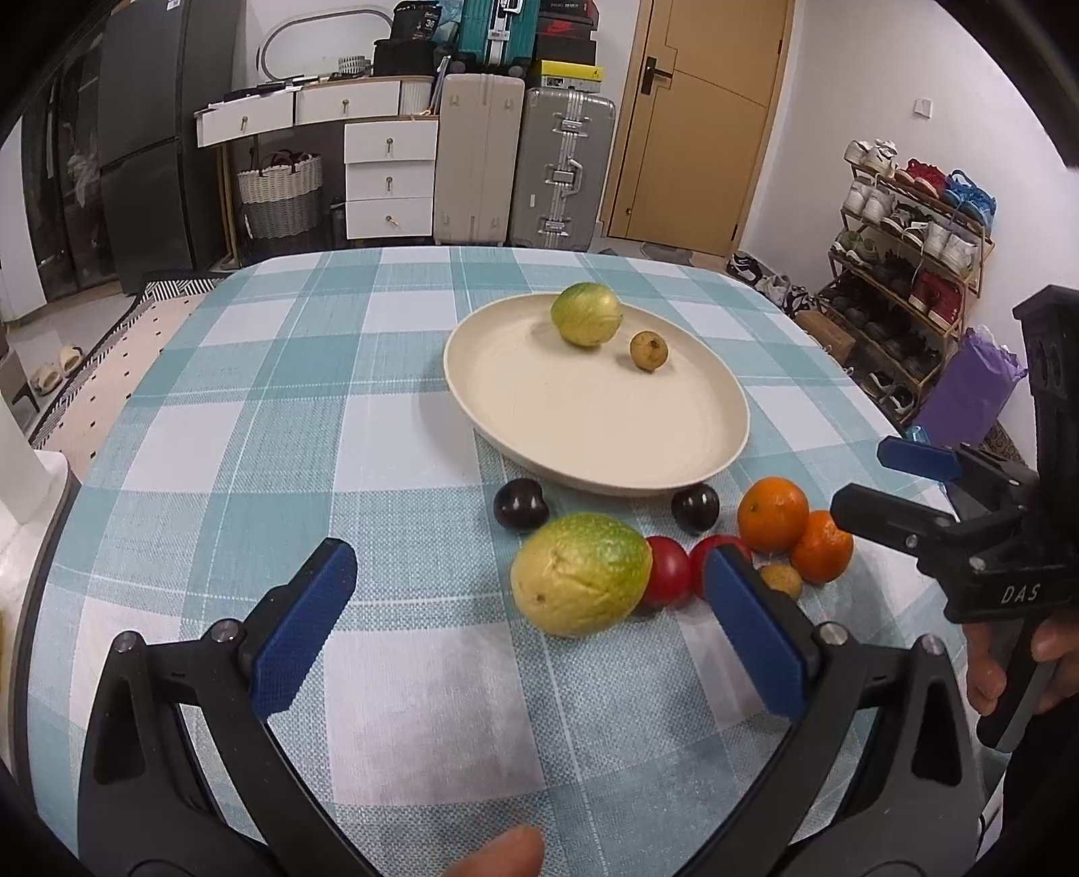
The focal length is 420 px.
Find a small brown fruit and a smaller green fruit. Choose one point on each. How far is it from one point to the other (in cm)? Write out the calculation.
Small brown fruit: at (646, 348), depth: about 30.7 cm
Smaller green fruit: at (586, 315), depth: about 29.7 cm
Offset in the image plane: about 5.3 cm
Depth offset = 30.7 - 29.7 = 1.0 cm
Straight-line distance = sqrt(offset in the image plane^2 + depth offset^2) = sqrt(5.3^2 + 1.0^2) = 5.4 cm
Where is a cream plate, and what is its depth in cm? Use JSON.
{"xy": [590, 421], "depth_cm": 26.5}
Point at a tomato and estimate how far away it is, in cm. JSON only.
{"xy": [668, 583], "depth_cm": 16.5}
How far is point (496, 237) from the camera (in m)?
1.586
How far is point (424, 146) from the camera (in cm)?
127.9
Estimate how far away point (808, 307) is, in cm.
166.3
